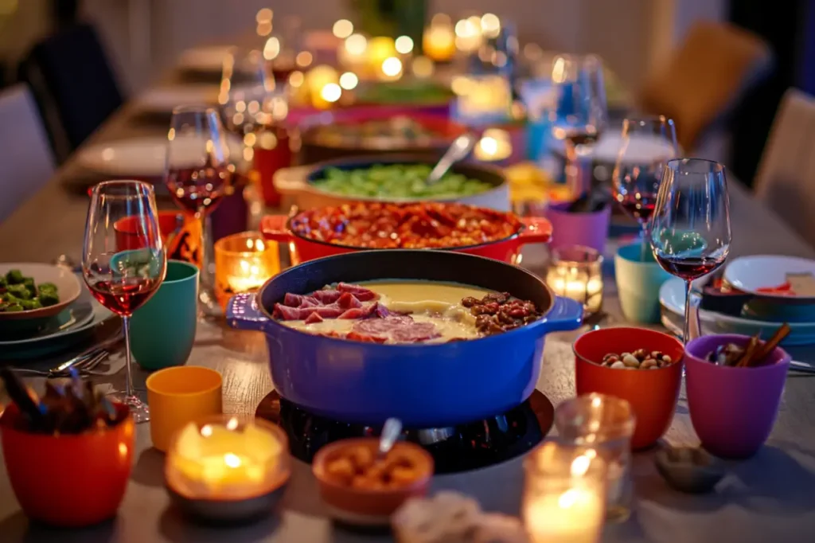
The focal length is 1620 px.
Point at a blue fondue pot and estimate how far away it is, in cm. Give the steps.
Pixel: (405, 365)
Edges: (229, 323), (579, 326)
Size in pixels = sqrt((579 - 229)^2 + (326 - 323)^2) = 350 px
Physical size: about 30.1 cm
Distance = focal length * physical size / size in pixels = 1620 * 30.1 / 350 = 139.3 cm
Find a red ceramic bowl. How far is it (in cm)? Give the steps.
Pixel: (483, 248)
Edges: (263, 234), (547, 239)
Size in pixels = sqrt((547 - 263)^2 + (239 - 234)^2) = 284 px
Physical size: about 30.2 cm
Distance = focal length * physical size / size in pixels = 1620 * 30.2 / 284 = 172.3 cm
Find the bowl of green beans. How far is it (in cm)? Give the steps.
Pixel: (392, 182)
Edges: (274, 179), (506, 184)
Size in pixels = sqrt((506 - 274)^2 + (184 - 179)^2) = 232 px
Physical size: about 29.0 cm
Distance = focal length * physical size / size in pixels = 1620 * 29.0 / 232 = 202.5 cm
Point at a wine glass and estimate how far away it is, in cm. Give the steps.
Pixel: (123, 264)
Edges: (120, 181), (136, 420)
Size in pixels = sqrt((136 - 120)^2 + (420 - 181)^2) = 240 px
Physical size: about 21.9 cm
Distance = focal length * physical size / size in pixels = 1620 * 21.9 / 240 = 147.8 cm
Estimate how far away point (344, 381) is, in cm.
138.5
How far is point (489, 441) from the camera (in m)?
1.45
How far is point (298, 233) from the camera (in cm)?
173.0
